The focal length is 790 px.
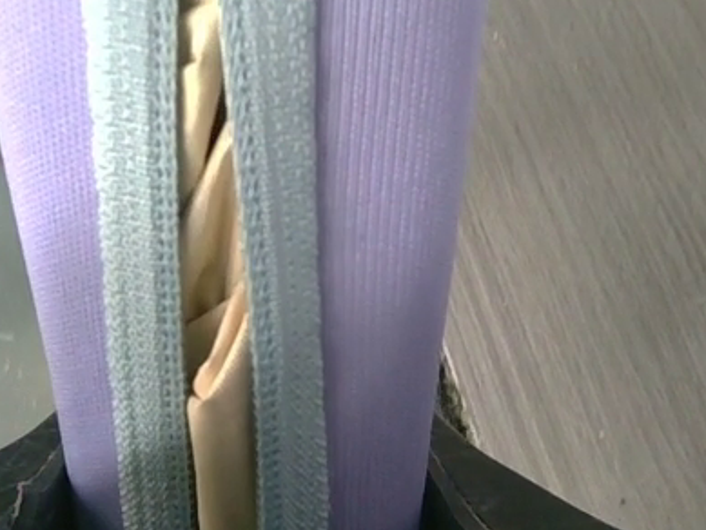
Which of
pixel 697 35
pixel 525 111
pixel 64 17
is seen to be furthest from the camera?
pixel 525 111

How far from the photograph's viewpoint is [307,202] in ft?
0.230

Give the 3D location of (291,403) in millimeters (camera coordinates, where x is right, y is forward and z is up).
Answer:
(-6, 75, -13)

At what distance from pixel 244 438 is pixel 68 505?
24mm

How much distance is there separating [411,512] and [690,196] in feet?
1.040

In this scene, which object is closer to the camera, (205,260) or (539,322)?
(205,260)

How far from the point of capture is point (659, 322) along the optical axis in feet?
1.193

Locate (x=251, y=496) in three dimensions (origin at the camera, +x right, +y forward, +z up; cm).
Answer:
(-1.1, 8.0, -2.4)

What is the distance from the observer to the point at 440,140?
0.239ft

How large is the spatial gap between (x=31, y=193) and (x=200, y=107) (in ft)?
0.060

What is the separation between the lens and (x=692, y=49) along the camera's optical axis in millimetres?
374

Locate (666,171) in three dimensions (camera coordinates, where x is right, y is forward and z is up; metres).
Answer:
(0.140, 0.371, 0.042)

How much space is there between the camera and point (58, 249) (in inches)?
2.85

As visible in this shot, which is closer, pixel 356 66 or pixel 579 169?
pixel 356 66

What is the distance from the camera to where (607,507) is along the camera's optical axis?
14.24 inches

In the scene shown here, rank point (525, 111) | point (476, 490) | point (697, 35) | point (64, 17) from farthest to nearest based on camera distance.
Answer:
point (525, 111), point (697, 35), point (476, 490), point (64, 17)

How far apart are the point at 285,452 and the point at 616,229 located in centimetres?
32.9

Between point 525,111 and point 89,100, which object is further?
point 525,111

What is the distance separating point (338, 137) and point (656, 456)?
33.0cm

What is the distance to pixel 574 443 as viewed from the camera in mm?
372

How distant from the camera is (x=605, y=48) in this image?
392mm

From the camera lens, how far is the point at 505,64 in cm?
41.4

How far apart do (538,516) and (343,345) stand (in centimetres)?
2.8
